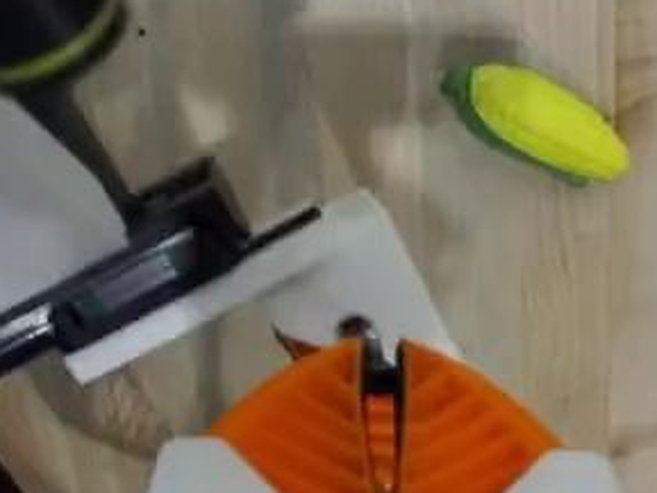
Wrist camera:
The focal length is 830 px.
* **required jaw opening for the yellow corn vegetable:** 34 mm
